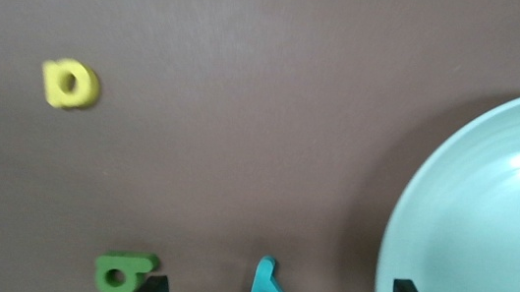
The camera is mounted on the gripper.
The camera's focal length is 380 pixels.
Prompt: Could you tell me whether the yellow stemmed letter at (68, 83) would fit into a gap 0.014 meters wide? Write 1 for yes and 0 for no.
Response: 0

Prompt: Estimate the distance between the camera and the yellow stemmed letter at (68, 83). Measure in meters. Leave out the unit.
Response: 0.214

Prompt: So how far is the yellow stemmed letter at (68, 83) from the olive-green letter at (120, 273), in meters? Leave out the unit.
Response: 0.113

